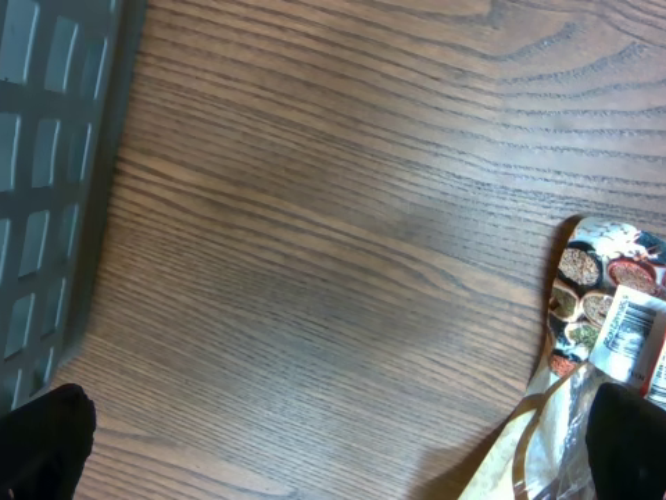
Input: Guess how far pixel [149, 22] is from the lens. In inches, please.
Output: 9.0in
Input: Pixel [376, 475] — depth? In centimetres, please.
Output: 26.0cm
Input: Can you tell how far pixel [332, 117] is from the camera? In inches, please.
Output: 8.9in
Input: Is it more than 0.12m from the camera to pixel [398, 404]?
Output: Yes
